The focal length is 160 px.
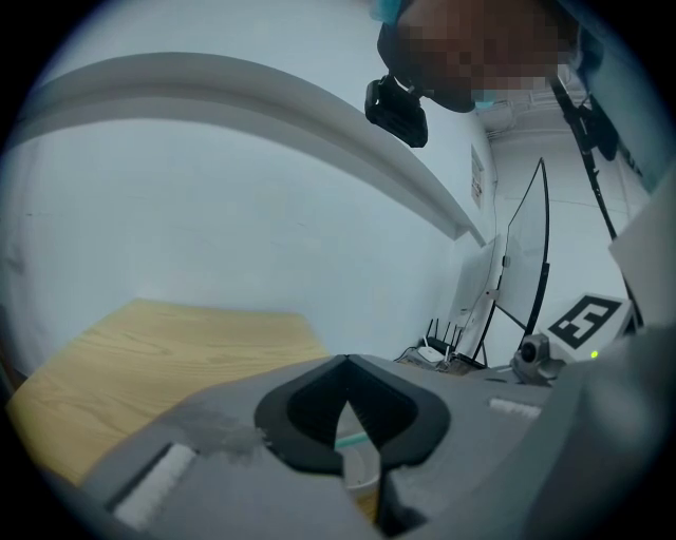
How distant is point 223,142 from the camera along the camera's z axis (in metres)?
0.347

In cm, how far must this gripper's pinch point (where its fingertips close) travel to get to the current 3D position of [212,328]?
40.3

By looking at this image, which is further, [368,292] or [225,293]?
[368,292]

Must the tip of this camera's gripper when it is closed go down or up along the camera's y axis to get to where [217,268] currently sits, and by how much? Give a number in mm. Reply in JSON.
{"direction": "up", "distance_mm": 65}

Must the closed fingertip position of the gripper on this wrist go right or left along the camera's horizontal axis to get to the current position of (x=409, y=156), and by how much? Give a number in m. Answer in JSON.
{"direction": "right", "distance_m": 0.291}

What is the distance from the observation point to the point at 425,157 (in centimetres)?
59.4

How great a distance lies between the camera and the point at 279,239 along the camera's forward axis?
50.9 cm

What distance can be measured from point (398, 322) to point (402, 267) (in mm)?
352

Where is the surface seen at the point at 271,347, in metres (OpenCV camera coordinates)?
(-0.157, 0.173, 0.330)

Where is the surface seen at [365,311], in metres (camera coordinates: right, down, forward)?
(0.127, 0.197, 0.776)

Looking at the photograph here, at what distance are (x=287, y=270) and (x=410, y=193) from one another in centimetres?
76.2

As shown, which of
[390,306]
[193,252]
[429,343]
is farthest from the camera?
[429,343]

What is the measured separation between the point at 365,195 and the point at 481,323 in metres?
1.959

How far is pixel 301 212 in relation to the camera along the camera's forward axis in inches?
20.81

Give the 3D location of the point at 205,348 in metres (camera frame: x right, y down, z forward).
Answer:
(-0.276, 0.157, 0.250)

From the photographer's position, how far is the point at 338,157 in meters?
0.553

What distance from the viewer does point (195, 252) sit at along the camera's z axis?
380 mm

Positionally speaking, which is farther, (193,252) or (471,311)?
(471,311)

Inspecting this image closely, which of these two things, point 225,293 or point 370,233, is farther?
point 370,233

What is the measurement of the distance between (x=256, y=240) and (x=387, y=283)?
639 millimetres

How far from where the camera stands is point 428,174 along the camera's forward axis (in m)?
0.655

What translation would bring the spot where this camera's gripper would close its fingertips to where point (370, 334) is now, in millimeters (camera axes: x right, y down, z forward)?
(153, 288, 717)

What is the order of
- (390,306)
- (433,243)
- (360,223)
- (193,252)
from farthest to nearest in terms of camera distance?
(433,243) > (390,306) > (360,223) > (193,252)

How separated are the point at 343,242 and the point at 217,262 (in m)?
0.458

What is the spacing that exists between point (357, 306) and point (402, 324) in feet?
1.446

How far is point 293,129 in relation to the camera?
17.43 inches

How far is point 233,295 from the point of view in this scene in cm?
46.2
